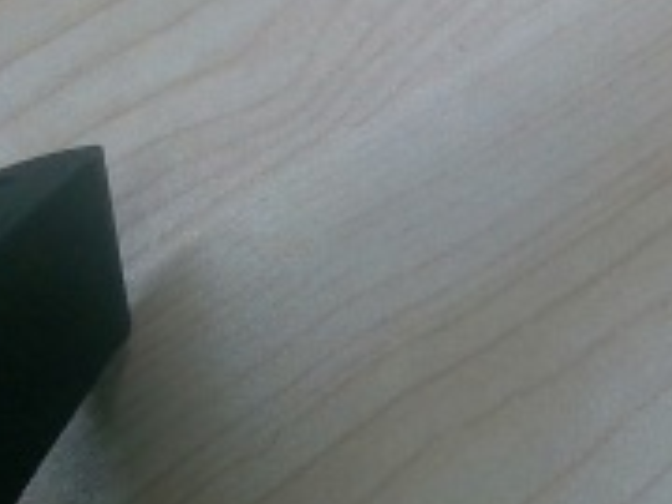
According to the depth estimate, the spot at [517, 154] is 5 inches from the camera.
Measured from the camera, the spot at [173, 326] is 5 inches away.
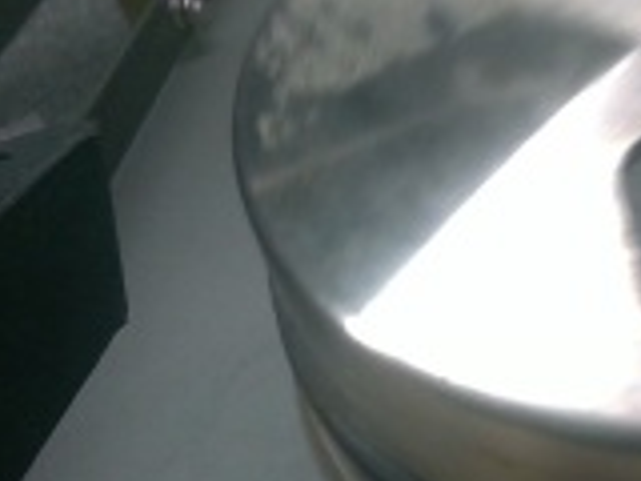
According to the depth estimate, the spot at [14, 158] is 3 inches from the camera.
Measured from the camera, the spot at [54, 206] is 3 inches away.
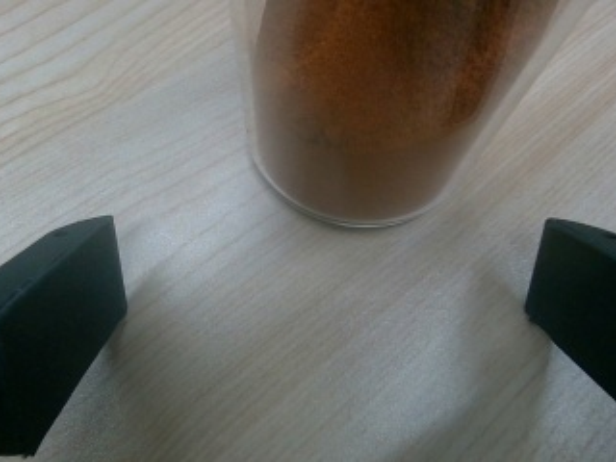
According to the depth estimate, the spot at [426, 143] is 3 inches from the camera.
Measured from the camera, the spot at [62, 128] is 5 inches away.
